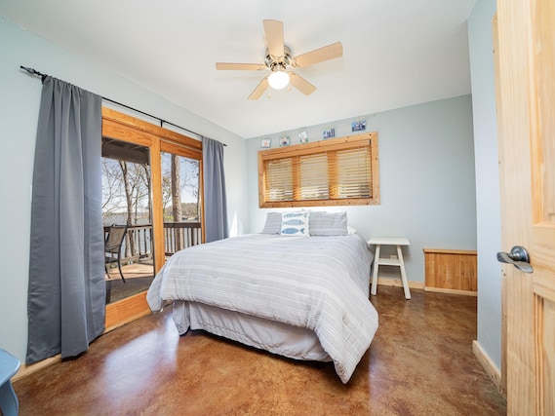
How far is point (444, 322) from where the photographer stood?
2.01 m

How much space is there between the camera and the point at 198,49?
180 centimetres

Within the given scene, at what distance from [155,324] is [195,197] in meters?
1.65

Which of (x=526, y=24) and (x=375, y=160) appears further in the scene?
(x=375, y=160)

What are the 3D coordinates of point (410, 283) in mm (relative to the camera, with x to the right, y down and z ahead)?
(1798, 1023, 2972)

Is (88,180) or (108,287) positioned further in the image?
(108,287)

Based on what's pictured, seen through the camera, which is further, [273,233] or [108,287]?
[273,233]

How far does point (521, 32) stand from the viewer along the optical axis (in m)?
0.58

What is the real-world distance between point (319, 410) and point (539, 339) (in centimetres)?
106

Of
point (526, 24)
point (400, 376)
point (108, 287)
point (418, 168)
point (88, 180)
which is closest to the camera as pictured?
point (526, 24)

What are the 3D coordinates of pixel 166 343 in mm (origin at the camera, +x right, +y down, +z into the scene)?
(-934, 1135, 1771)

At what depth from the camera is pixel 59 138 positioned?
162 centimetres

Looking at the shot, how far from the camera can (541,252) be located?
534mm

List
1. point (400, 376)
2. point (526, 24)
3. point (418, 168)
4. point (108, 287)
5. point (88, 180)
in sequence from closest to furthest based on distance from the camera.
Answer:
point (526, 24)
point (400, 376)
point (88, 180)
point (108, 287)
point (418, 168)

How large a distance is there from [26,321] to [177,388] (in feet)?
4.02

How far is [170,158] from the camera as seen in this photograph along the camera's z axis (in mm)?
2716

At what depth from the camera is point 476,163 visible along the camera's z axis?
1527mm

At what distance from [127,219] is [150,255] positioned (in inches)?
19.3

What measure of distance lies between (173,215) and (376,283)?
275cm

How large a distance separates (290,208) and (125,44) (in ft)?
9.24

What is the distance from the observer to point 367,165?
3.23 m

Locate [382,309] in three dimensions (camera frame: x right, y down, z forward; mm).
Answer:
(1130, 1095, 2346)

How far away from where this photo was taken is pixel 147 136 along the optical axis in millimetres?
2389
